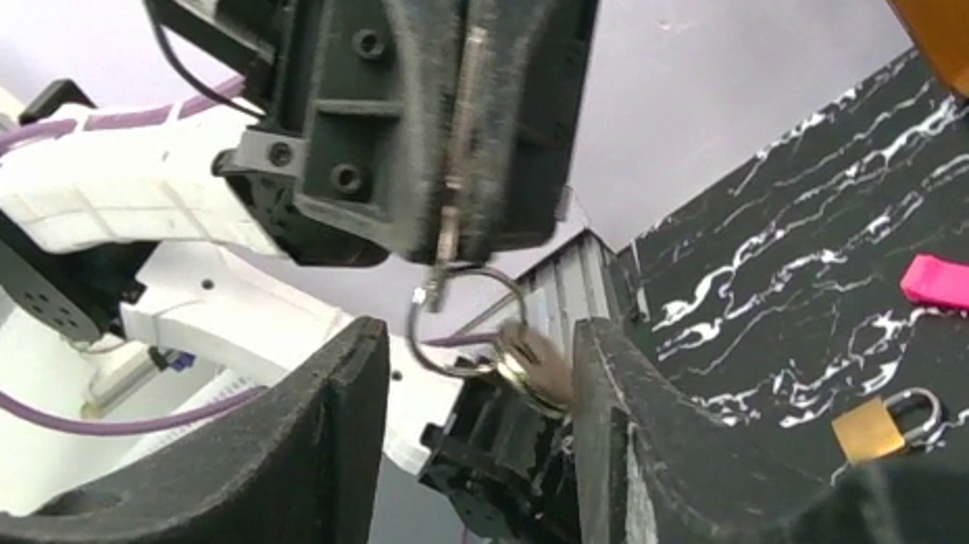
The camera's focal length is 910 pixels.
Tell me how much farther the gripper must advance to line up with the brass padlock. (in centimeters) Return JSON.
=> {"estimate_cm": 14.8}
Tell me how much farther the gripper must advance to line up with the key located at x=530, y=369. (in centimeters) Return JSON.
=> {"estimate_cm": 20.6}
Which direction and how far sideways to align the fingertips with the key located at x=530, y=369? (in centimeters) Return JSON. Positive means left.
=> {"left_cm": -1.5}
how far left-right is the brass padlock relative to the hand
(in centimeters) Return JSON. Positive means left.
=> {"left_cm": -19.9}
